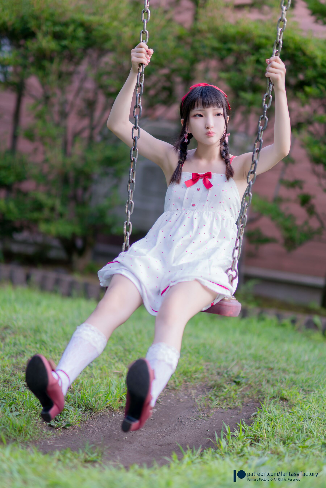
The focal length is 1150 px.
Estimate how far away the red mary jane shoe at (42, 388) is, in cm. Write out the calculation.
Opposite edges: (32, 356), (58, 414)
Actual size across the view: about 18.7 cm
Size in pixels = sqrt((58 - 32)^2 + (414 - 356)^2) = 64 px
Depth = focal length * actual size / size in pixels = 1150 * 18.7 / 64 = 336.0 cm
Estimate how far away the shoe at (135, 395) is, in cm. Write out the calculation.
Opposite edges: (143, 358), (135, 430)
Actual size across the view: about 21.6 cm
Size in pixels = sqrt((143 - 135)^2 + (430 - 358)^2) = 72 px
Depth = focal length * actual size / size in pixels = 1150 * 21.6 / 72 = 345.0 cm
